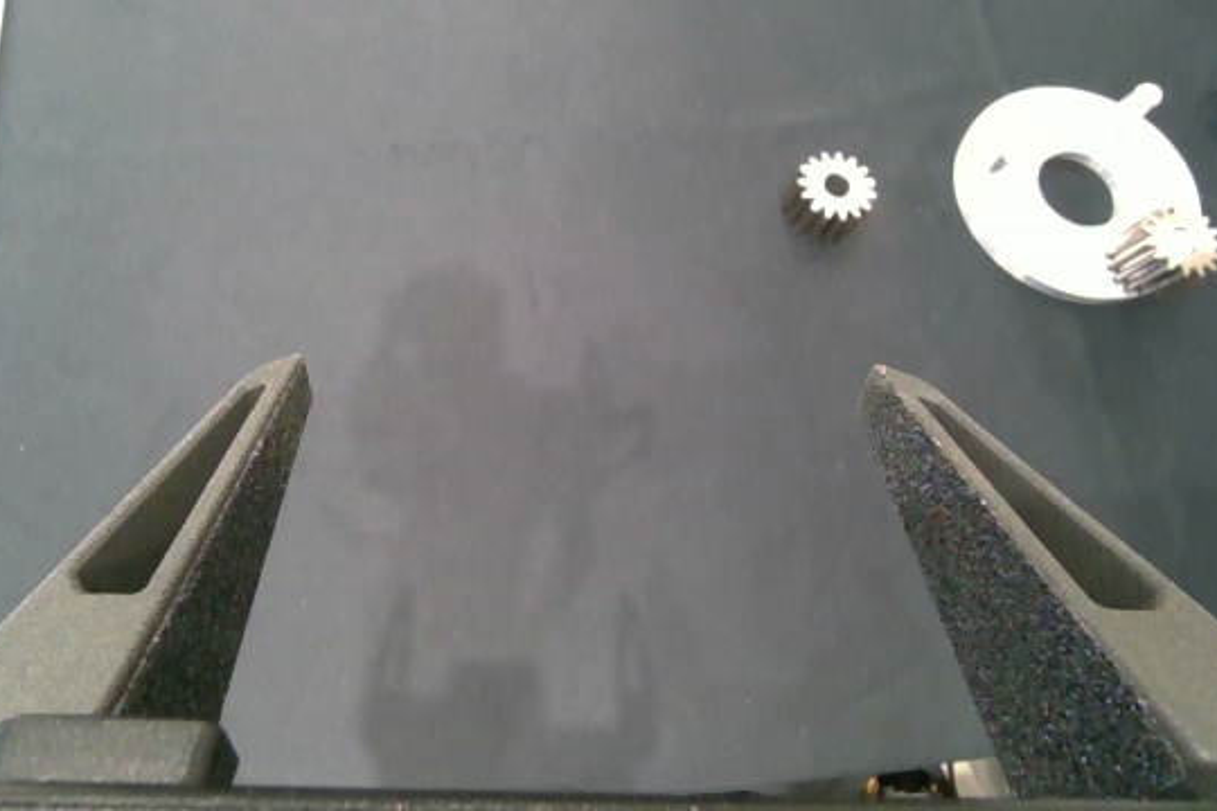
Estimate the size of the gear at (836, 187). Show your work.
Actual size ≈ 4.6 cm
Endpoints: (807, 233), (854, 159)
Apparent size = √((854 − 807)² + (233 − 159)²) = 88 px
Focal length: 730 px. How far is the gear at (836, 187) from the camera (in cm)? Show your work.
Depth = focal length × actual size / apparent size = 730 × 4.6 / 88 = 38.2 cm
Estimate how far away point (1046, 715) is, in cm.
7.9
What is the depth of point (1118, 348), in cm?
40.0
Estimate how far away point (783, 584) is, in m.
0.354
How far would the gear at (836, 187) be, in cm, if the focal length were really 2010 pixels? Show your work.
Depth = focal length × actual size / apparent size = 2010 × 4.6 / 88 = 105.1 cm
